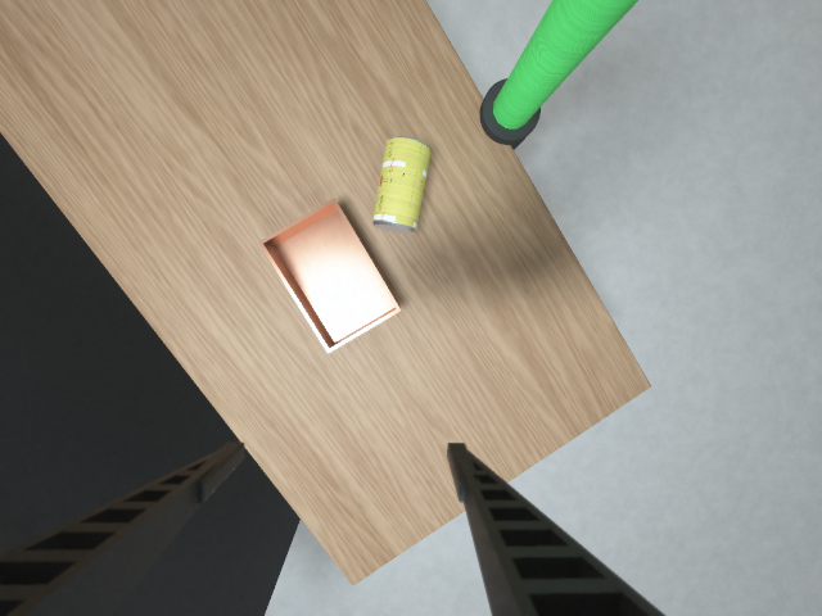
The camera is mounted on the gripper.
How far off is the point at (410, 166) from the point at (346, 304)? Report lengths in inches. 8.9 inches.
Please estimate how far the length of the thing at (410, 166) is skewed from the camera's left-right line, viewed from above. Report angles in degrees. 79 deg.
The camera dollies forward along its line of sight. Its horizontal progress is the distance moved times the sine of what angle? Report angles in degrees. 6 deg.
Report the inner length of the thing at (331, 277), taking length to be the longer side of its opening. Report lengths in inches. 6.8 inches.
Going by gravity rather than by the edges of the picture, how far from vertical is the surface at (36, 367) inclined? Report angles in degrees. 0 deg.
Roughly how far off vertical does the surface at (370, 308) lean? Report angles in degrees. 90 deg.
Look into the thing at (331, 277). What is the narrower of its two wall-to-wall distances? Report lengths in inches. 4.5 inches.
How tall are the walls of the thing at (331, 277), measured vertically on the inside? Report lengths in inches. 1.9 inches.
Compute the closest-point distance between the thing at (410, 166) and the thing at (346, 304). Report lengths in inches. 1.1 inches.
